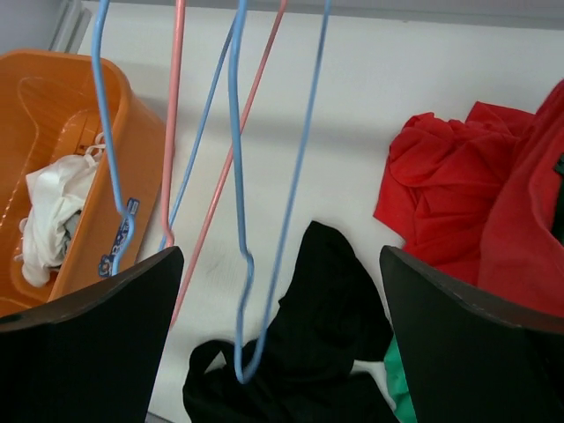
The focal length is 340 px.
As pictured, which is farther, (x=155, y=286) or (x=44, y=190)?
(x=44, y=190)

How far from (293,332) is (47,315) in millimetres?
399

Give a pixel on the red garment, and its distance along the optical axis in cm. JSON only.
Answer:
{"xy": [449, 184], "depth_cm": 44.3}

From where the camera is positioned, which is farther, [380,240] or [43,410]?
[380,240]

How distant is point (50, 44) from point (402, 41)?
2.436ft

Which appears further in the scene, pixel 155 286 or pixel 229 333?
pixel 229 333

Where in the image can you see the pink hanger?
(172, 133)

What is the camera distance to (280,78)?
59.0 centimetres

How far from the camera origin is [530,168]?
0.276m

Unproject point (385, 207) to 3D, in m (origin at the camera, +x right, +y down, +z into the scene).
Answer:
(0.148, -0.012, 0.496)

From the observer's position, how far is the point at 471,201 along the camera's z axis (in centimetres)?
43.6

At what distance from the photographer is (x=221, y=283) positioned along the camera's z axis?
533 mm

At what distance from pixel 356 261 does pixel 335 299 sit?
0.204 feet

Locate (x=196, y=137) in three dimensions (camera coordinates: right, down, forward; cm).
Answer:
(-15.2, -13.8, 60.1)

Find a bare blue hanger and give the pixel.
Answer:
[239,176]

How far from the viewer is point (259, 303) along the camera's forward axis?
20.21 inches

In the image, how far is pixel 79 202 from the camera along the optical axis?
484 millimetres

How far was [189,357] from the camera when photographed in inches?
20.41

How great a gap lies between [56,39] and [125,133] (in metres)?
0.479

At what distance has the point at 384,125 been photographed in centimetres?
53.1
